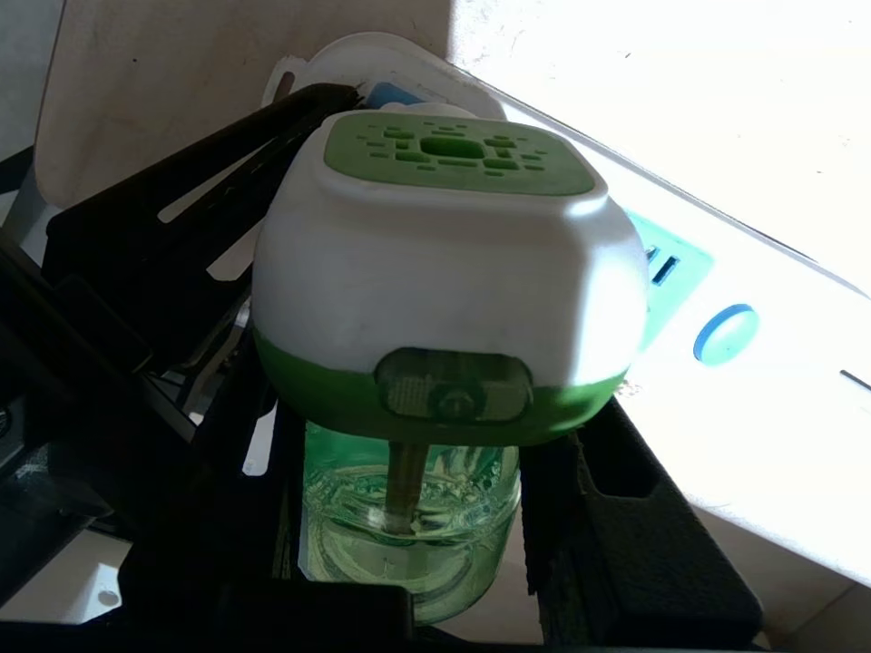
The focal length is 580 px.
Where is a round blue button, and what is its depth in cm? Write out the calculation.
Location: (728, 333)
Edges: (699, 361), (753, 308)
Size in the image = sqrt((753 - 699)**2 + (361 - 308)**2) = 76 px
Real size ~ 2.1 cm
Depth = focal length * real size / size in the image = 580 * 2.1 / 76 = 16.0 cm
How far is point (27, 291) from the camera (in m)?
0.11
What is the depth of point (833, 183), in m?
0.16
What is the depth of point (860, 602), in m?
1.21
